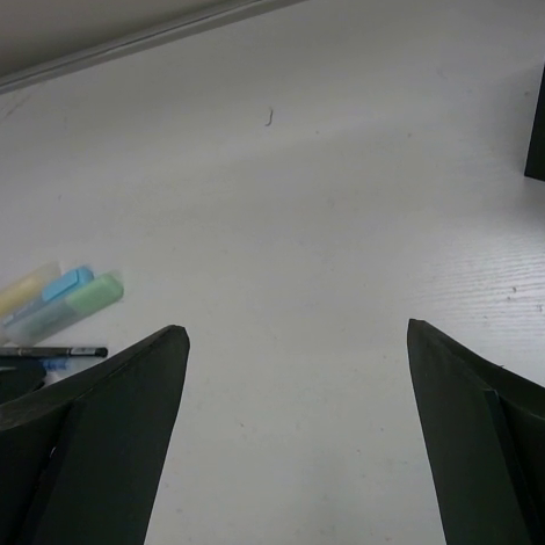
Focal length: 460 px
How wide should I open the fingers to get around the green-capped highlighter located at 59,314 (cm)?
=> roughly 2.5 cm
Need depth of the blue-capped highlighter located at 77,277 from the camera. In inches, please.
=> roughly 15.7 in
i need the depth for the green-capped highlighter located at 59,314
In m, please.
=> roughly 0.395 m
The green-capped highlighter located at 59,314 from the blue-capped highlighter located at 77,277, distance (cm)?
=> roughly 3.5 cm
